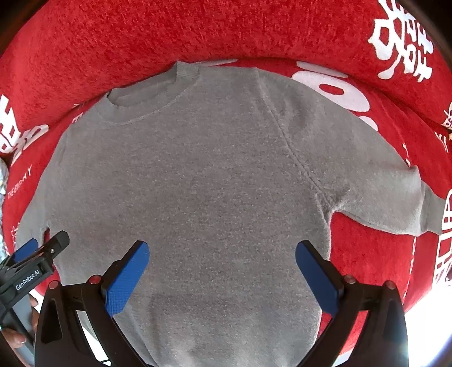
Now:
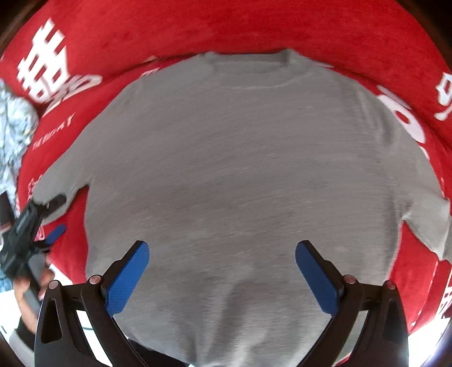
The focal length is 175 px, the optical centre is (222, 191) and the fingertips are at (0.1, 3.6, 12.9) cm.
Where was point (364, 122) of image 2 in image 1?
[261, 113]
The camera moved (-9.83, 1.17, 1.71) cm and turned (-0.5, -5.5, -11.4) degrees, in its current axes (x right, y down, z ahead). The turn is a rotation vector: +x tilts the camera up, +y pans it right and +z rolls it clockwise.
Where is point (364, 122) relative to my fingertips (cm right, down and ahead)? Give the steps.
Match in image 1: (261, 113)
Lens distortion: too large to triangulate
Depth by eye ≈ 15.0 cm
Right of the camera ≈ 17.6 cm
Down from the camera ≈ -8.7 cm
From the fingertips = (right, down, depth) − fingertips = (17.6, -8.7, 15.0) − (0.1, 3.6, 12.9) = (17.5, -12.3, 2.1) cm
Between the fingers? no
